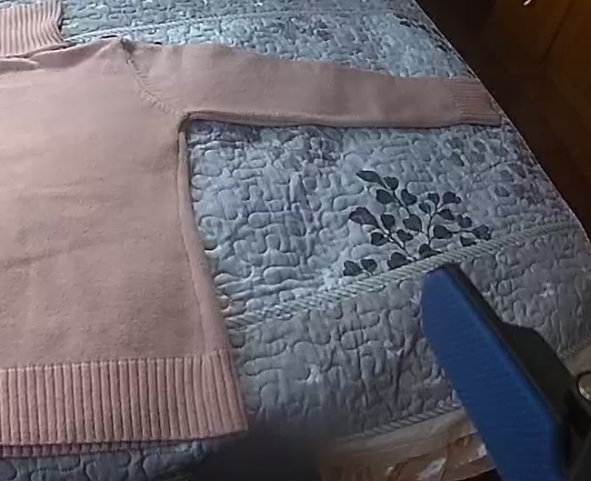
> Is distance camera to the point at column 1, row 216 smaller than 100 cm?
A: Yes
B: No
A
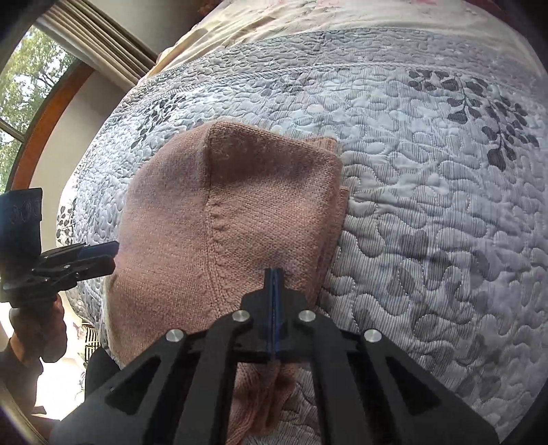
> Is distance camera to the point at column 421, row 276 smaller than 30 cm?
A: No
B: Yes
B
